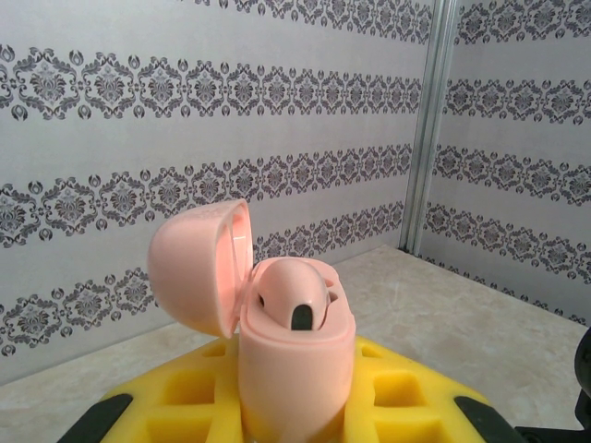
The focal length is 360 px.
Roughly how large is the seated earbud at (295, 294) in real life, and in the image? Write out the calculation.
True span ≈ 1.3 cm
Edges: (259, 294), (327, 294)
Span in pixels = 327 - 259 = 68 px
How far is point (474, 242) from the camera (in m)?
0.78
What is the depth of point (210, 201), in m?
0.54
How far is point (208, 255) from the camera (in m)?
0.06
